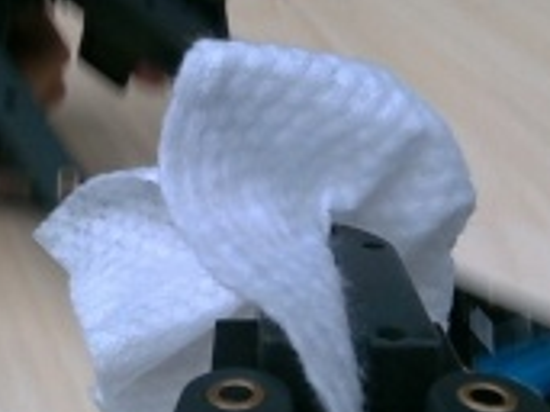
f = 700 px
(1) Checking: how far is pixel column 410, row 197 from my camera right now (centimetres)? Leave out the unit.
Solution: 9.9
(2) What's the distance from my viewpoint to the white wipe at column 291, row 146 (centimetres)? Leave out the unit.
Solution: 9.5
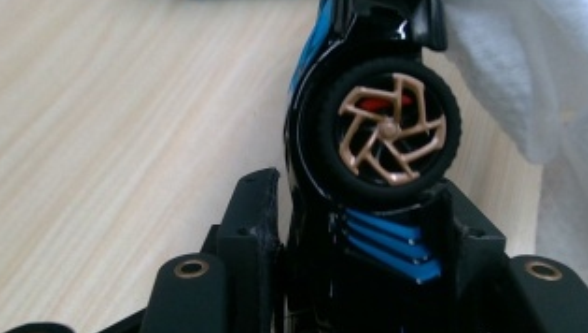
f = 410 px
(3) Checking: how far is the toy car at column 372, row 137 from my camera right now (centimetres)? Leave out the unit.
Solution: 7.2
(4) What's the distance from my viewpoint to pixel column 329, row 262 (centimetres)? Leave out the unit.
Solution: 7.6
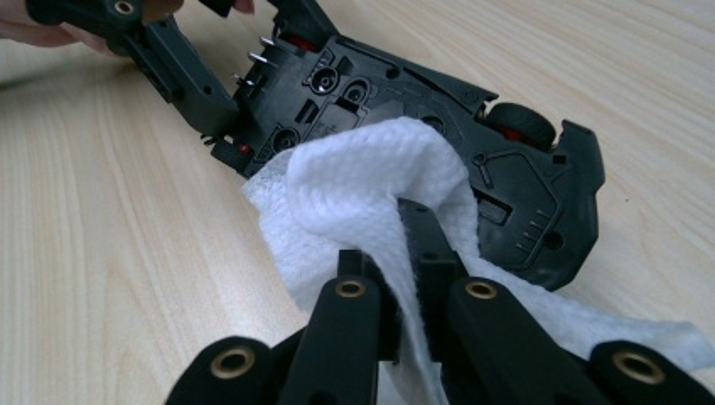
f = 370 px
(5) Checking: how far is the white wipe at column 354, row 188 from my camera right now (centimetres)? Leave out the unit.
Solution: 9.5
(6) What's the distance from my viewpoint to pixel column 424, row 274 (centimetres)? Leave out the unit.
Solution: 7.2
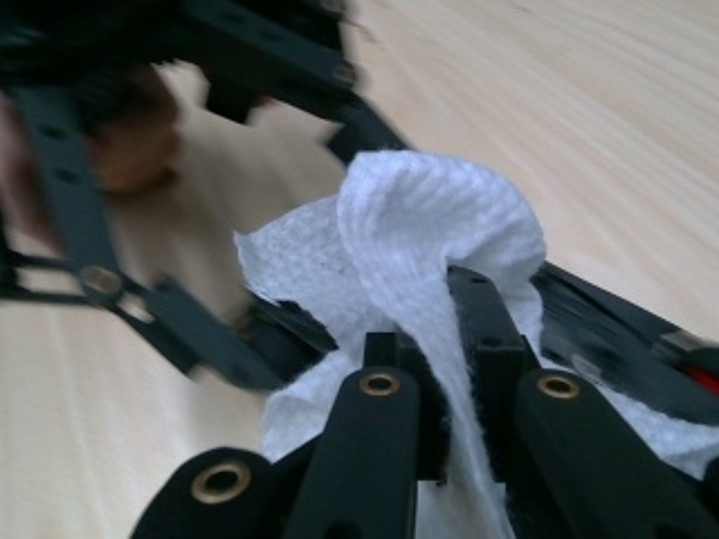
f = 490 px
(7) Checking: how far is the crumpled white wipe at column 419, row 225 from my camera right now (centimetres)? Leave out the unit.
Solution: 9.3
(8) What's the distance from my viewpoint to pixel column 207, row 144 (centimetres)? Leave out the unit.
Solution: 23.2
